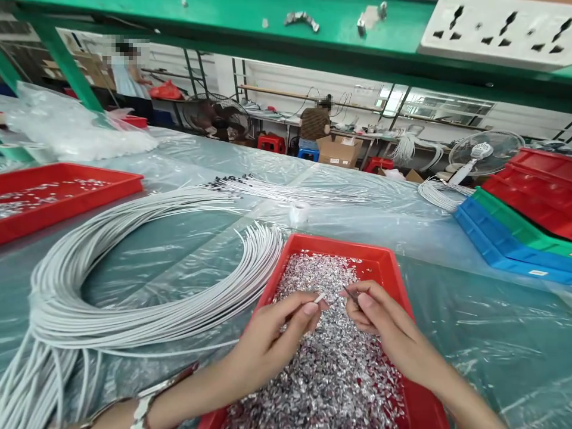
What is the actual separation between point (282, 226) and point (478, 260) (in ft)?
1.917

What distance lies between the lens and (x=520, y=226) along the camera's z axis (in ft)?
1.208

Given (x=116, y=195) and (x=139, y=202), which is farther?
(x=116, y=195)

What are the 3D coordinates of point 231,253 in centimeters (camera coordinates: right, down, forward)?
(-12.1, 11.9, 46.4)

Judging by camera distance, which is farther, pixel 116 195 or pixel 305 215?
pixel 116 195

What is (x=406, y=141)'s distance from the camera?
201.4cm

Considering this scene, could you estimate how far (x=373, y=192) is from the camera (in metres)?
0.790

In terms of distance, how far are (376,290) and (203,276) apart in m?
0.336

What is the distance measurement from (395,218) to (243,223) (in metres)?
0.514

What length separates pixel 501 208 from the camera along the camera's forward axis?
1.422ft

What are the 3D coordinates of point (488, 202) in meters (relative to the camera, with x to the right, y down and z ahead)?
(0.652, -0.054, 0.491)

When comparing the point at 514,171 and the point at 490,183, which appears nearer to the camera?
the point at 514,171

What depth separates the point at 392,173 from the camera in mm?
1515

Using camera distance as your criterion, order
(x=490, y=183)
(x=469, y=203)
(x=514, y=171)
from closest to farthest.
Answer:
(x=514, y=171) < (x=490, y=183) < (x=469, y=203)

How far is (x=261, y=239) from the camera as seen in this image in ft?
1.570

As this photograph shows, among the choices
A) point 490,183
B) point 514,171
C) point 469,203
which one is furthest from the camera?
point 469,203

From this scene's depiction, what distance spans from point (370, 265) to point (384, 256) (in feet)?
0.147

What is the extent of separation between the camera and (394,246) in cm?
48.1

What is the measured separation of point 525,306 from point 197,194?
94.8 centimetres

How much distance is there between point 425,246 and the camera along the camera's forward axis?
48.3 cm

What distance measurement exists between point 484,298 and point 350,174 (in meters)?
0.829

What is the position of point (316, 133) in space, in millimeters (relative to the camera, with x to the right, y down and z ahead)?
(379, -1312, 2271)

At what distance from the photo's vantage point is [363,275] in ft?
1.297
